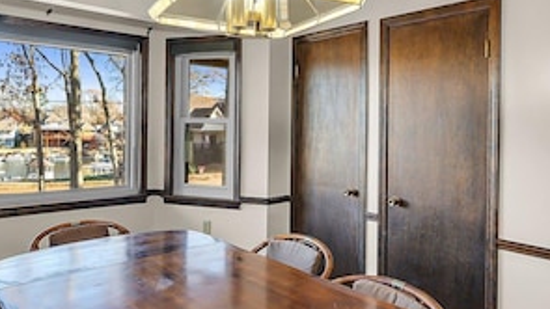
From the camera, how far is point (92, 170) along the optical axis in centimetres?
361

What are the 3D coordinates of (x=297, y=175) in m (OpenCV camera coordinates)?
(0.18, 0.17, 3.89)

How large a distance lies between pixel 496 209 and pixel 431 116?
27.3 inches

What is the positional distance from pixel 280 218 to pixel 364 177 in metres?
0.90

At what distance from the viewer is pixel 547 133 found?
2.45m

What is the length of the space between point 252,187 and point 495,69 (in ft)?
6.65

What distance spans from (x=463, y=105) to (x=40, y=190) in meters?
3.09

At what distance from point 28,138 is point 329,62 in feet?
7.94

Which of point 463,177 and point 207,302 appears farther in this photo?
point 463,177

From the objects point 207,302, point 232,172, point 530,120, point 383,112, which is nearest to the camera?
point 207,302

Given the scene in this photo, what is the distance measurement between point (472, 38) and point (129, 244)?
237 centimetres

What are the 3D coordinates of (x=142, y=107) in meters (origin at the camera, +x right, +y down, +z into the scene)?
(-1.15, -0.42, 3.73)

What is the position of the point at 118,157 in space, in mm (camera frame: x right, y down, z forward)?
(-1352, 13, 3746)

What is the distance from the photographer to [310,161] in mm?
3785

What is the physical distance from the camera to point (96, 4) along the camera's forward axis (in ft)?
9.61

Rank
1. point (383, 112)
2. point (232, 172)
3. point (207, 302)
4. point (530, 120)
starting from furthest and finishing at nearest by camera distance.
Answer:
point (232, 172), point (383, 112), point (530, 120), point (207, 302)

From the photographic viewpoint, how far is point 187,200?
151 inches

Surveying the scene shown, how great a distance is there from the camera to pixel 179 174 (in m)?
3.87

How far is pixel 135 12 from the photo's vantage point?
10.3 ft

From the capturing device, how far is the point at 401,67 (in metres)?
3.11

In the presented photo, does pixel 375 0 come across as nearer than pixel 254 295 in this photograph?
No

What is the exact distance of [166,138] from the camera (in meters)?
3.81

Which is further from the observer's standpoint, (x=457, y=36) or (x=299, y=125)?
(x=299, y=125)
